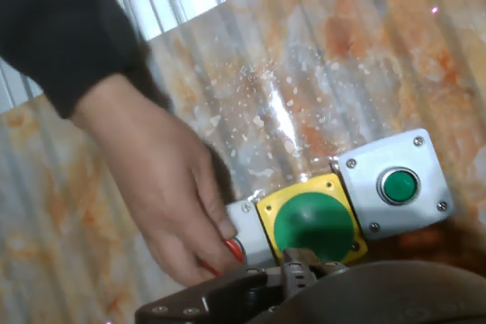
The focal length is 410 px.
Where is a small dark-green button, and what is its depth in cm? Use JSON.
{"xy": [400, 184], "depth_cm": 30.4}
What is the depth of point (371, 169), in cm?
31.6
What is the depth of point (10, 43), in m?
0.283
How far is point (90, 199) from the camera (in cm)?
42.7
